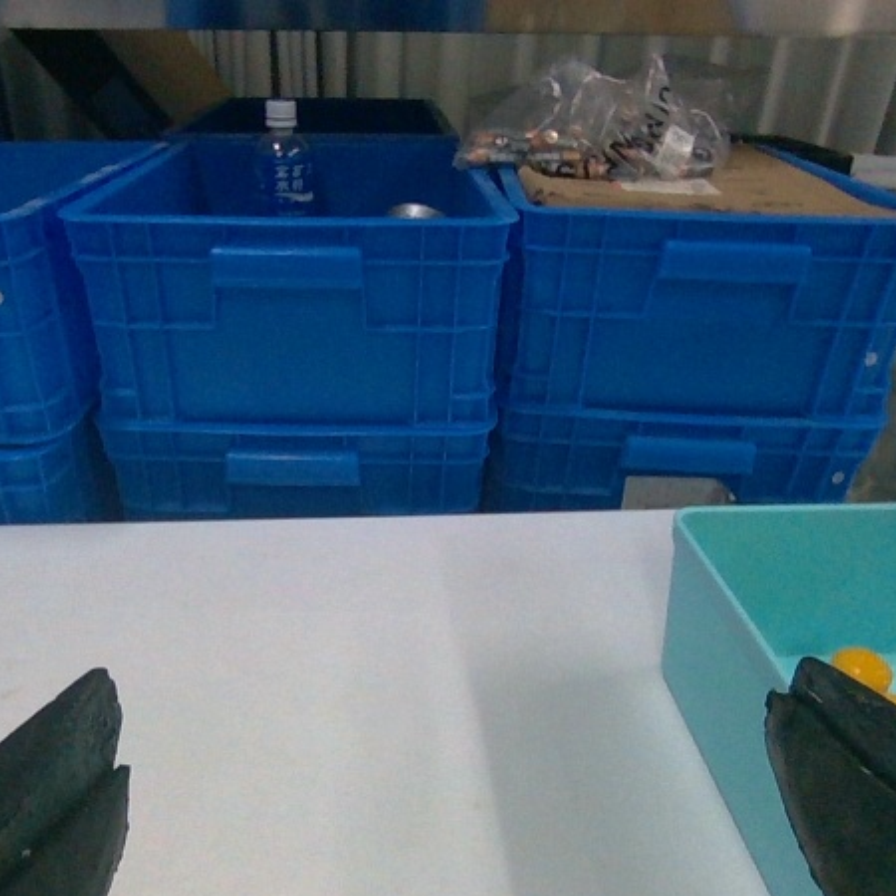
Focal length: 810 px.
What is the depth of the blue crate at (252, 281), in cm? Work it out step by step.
True span ≈ 28.6 cm
Opposite edges: (86, 281), (498, 281)
Apparent span = 498 - 86 = 412 px
Depth = focal length · true span / apparent span = 810 · 28.6 / 412 = 56.2 cm
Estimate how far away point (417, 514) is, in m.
0.66
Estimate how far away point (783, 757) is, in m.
0.10
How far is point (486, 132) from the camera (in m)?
0.76
